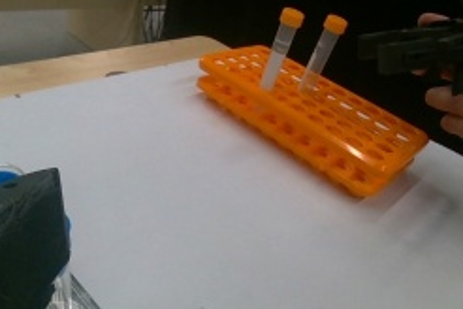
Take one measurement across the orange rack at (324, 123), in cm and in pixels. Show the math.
Actual size ≈ 24.3 cm
Edge pixels: (200, 58), (401, 170)
Apparent size = √((401 − 200)² + (170 − 58)²) = 230 px
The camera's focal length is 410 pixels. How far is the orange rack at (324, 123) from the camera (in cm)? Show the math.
Distance from the camera = focal length × actual size / apparent size = 410 × 24.3 / 230 = 43.3 cm
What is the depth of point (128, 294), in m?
0.25
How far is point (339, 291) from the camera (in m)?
0.30
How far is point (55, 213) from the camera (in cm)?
8.3
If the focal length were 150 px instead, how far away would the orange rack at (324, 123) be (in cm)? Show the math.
Distance from the camera = focal length × actual size / apparent size = 150 × 24.3 / 230 = 15.8 cm
